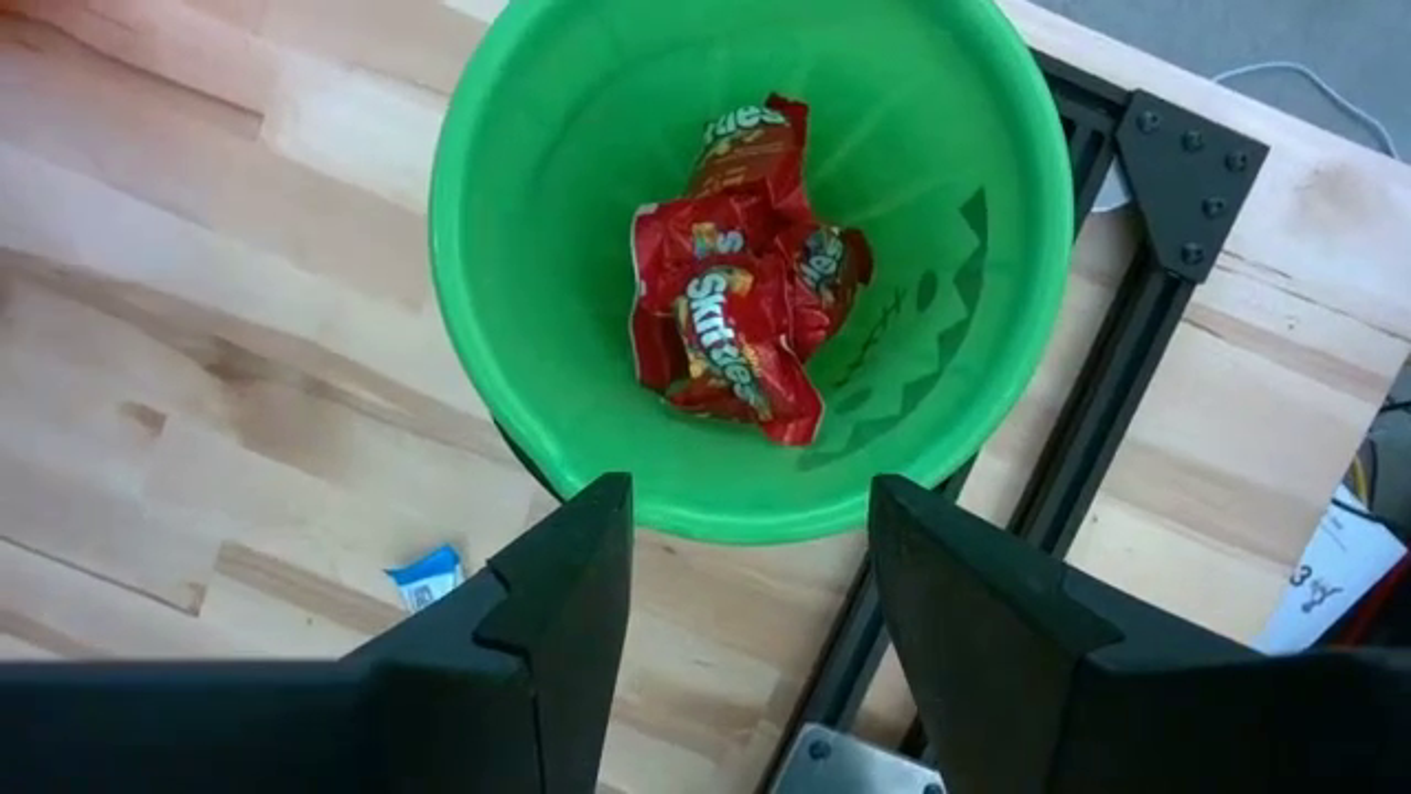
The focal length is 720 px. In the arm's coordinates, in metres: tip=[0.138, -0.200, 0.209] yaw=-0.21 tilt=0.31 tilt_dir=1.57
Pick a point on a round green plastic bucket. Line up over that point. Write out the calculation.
Round green plastic bucket: at (600, 78)
Spot straight below the gripper: (759, 422)
Error right in the picture ≈ -0.051 m
Error up in the picture ≈ 0.109 m
Picture right, in the arm's axes = (cos(yaw), sin(yaw)) = (cos(-0.21), sin(-0.21)) = (0.978, -0.208)
Picture up, in the arm's axes = (-sin(yaw), cos(yaw)) = (0.208, 0.978)
Move = error right · picture right + error up · picture up = -0.051 · (0.978, -0.208) + 0.109 · (0.208, 0.978) = (-0.027, 0.117) m
New position = tip + move = (0.138, -0.200) + (-0.027, 0.117) = (0.111, -0.083) m
Length of the move = √((-0.027)² + 0.117²) = 0.120 m
Lined up before moving (within 0.02 m)? 0.120 ≥ 0.02, so no
